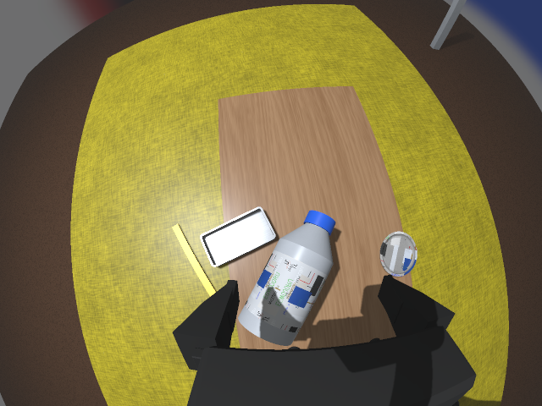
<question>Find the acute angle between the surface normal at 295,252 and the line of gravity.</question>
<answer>22 deg</answer>
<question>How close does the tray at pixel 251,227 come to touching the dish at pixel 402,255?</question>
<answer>12.1 cm</answer>
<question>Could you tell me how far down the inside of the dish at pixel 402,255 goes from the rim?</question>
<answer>0.6 cm</answer>
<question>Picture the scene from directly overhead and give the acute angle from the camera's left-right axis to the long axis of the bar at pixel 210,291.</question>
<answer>56 deg</answer>
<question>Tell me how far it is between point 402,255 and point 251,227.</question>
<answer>18.5 cm</answer>
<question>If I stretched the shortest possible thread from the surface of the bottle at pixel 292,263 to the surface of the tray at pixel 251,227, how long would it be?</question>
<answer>1.1 cm</answer>
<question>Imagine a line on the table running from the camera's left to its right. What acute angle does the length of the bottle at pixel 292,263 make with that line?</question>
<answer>63 deg</answer>
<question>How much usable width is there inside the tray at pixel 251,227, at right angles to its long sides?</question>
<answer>3.5 cm</answer>
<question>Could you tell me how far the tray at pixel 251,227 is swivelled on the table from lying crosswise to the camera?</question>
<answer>27 deg</answer>
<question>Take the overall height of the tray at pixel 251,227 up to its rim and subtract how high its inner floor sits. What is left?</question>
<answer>0.8 cm</answer>
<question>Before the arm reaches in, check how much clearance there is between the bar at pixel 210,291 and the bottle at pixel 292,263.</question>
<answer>2.5 cm</answer>
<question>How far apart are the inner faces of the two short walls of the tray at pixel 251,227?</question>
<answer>7.3 cm</answer>
